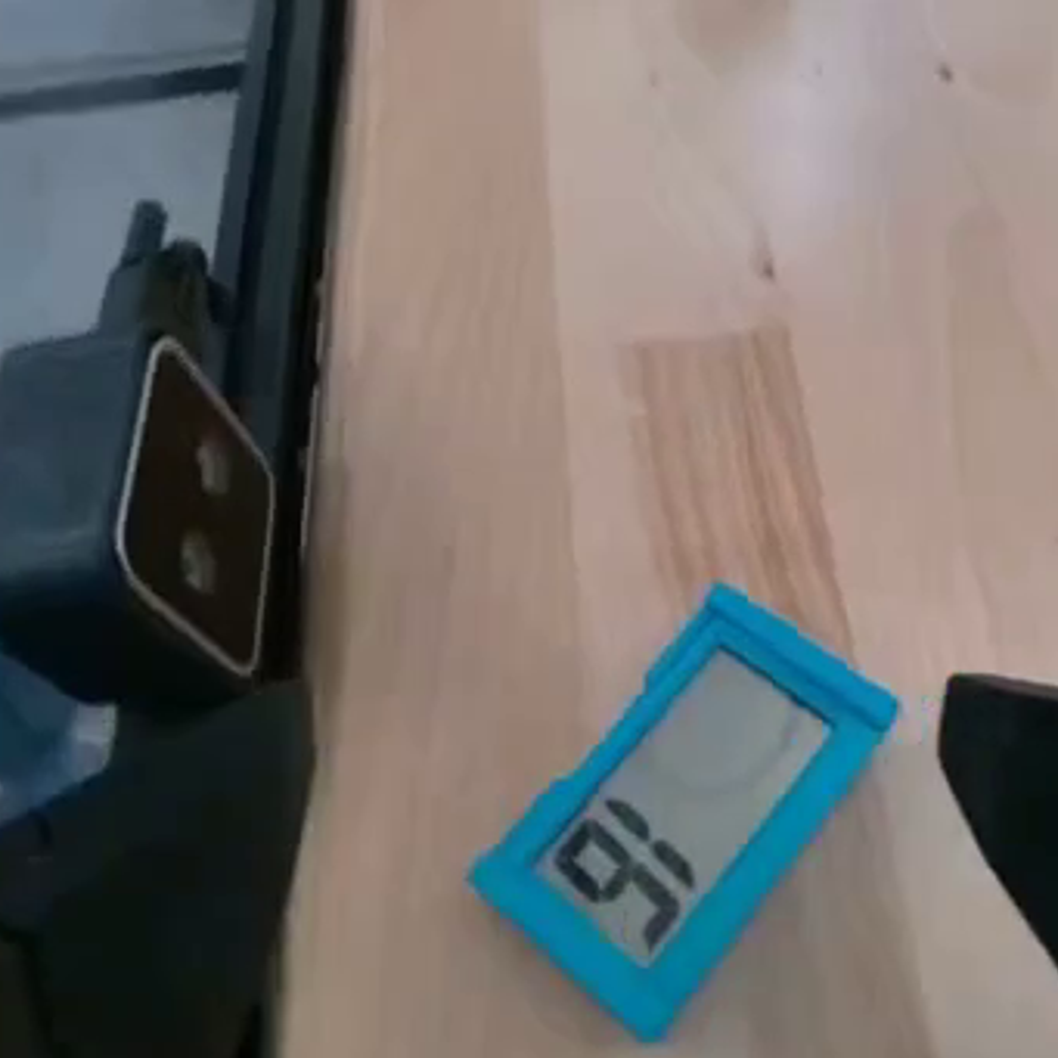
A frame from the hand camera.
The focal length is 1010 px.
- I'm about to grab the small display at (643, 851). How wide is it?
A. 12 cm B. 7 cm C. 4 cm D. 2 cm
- D
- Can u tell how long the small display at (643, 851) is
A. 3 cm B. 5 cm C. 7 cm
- B
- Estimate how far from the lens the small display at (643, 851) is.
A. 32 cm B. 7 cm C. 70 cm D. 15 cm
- D
